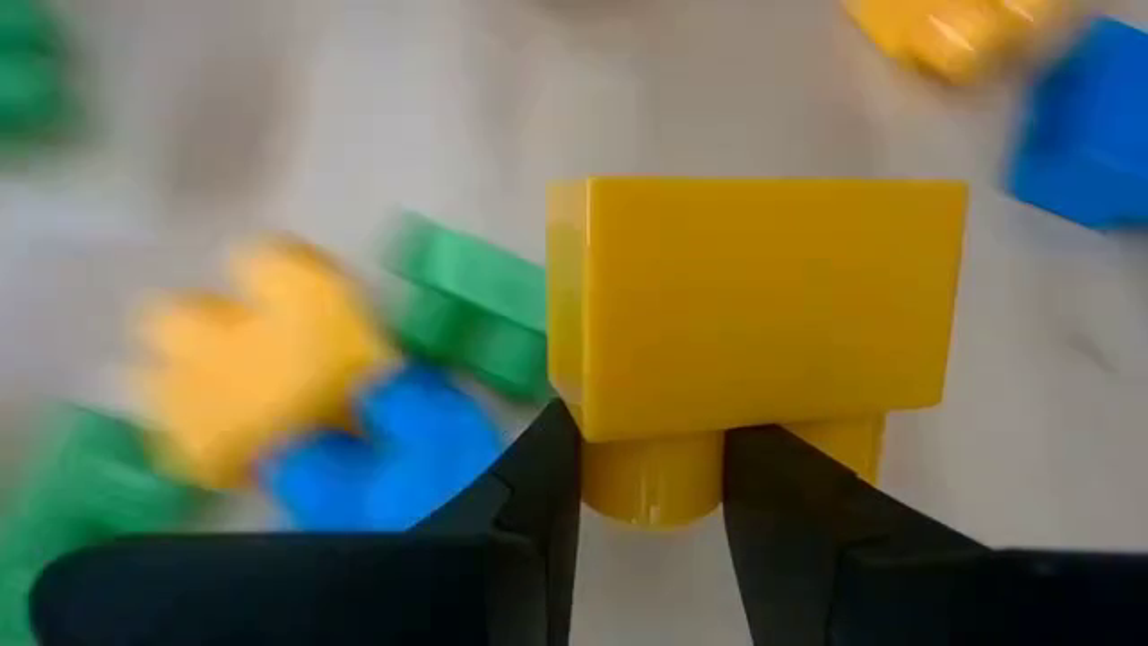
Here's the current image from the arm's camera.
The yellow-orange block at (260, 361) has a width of 0.065 m.
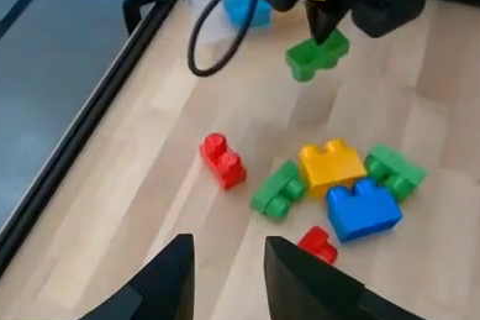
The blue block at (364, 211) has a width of 0.071 m.
